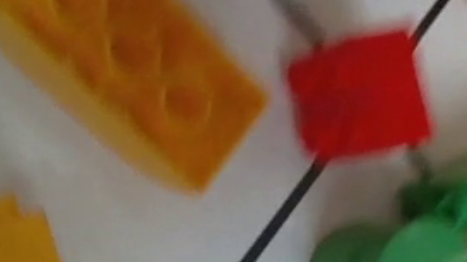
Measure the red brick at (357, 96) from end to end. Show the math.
Real size ≈ 3.6 cm
Edge pixels: (295, 108), (421, 84)
Apparent size = √((421 − 295)² + (108 − 84)²) = 128 px
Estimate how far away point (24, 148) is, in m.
0.157
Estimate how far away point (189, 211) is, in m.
0.178
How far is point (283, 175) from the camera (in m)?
0.192
